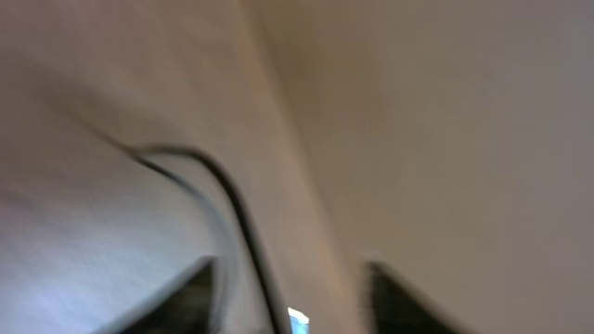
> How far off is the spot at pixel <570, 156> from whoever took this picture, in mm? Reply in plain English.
From the lens, the spot at pixel <570, 156> is about 204 millimeters away.
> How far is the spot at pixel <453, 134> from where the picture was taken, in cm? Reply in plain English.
In this image, the depth of the spot at pixel <453, 134> is roughly 25.0 centimeters.
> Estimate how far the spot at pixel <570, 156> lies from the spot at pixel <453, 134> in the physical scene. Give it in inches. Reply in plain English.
The 3D distance between the spot at pixel <453, 134> and the spot at pixel <570, 156> comes to 3.0 inches.
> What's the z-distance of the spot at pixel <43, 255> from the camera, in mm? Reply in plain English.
In camera coordinates, the spot at pixel <43, 255> has a depth of 213 millimeters.
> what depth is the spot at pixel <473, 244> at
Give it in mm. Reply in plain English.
The depth of the spot at pixel <473, 244> is 277 millimeters.
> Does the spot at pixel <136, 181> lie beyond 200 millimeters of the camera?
Yes.
